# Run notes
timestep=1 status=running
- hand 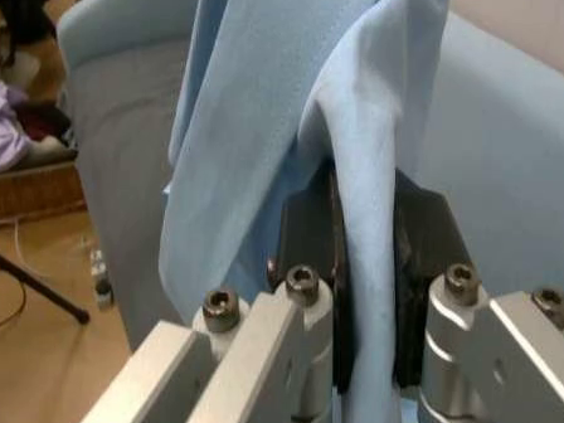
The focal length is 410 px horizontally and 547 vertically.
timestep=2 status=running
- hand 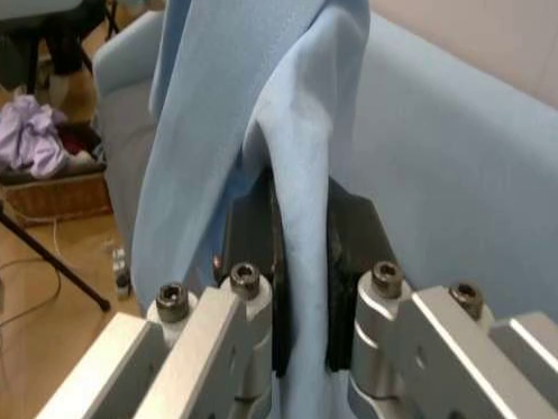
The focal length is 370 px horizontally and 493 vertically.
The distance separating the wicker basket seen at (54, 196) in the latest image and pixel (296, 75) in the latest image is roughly 158.3 cm.
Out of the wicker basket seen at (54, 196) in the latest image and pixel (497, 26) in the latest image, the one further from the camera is the wicker basket seen at (54, 196) in the latest image.
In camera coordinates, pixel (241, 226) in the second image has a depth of 10.5 cm.
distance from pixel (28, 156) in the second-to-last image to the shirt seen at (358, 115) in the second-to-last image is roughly 157.6 cm
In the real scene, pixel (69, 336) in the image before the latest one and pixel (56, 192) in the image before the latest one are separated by 41.3 cm, point to point.
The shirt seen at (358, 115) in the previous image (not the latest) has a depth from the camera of 10.1 cm.
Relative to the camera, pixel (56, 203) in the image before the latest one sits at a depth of 148.4 cm.
